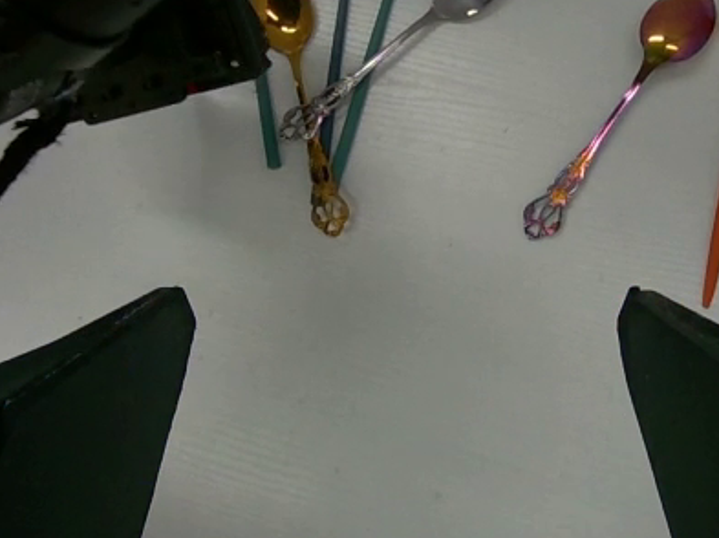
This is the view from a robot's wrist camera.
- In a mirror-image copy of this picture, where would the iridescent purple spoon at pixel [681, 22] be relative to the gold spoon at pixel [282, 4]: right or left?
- left
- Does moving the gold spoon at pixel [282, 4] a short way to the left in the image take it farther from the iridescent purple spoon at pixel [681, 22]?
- yes
